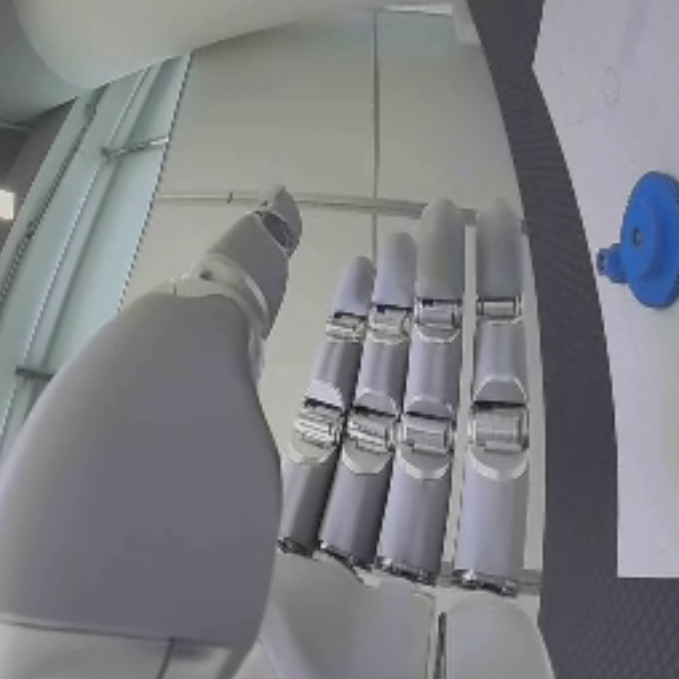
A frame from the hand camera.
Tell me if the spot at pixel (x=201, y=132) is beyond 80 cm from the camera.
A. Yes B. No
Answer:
A
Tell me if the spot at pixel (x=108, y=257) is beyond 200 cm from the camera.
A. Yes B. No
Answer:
B
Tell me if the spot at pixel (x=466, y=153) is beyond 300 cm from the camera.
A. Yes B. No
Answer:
B
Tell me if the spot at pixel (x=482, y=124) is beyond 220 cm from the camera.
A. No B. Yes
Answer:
A
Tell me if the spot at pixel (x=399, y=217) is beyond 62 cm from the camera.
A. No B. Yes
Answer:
B
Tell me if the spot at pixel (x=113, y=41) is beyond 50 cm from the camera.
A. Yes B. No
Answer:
A
